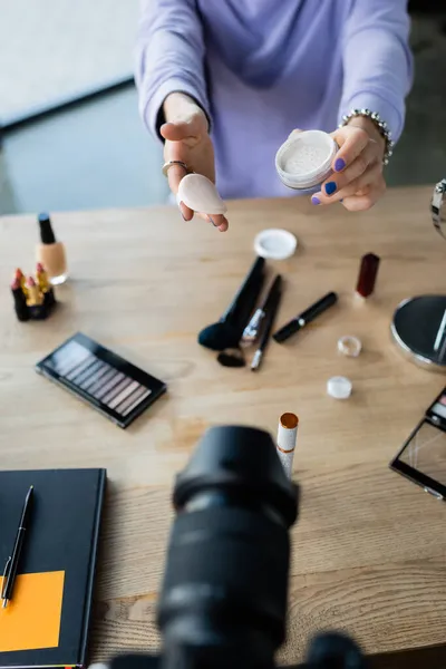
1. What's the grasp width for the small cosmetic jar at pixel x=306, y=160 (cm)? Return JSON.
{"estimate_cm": 7.1}
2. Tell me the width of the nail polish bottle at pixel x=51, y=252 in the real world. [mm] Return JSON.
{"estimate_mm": 33}
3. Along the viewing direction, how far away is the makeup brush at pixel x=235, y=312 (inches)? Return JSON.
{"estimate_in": 43.8}
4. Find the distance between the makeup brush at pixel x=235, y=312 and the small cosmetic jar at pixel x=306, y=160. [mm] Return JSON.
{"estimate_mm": 197}
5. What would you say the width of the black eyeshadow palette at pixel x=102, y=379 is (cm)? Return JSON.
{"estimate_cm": 6.2}
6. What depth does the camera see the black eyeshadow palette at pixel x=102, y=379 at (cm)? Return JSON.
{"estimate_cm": 104.4}
